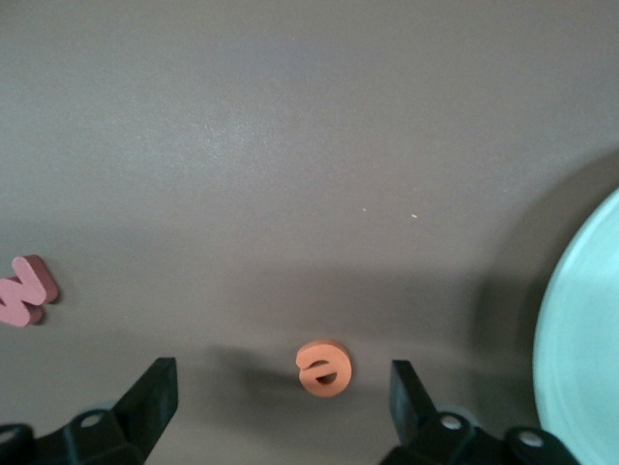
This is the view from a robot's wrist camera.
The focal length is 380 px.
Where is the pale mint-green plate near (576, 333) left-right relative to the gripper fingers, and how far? Roughly 129 mm to the right for the pale mint-green plate near (576, 333).
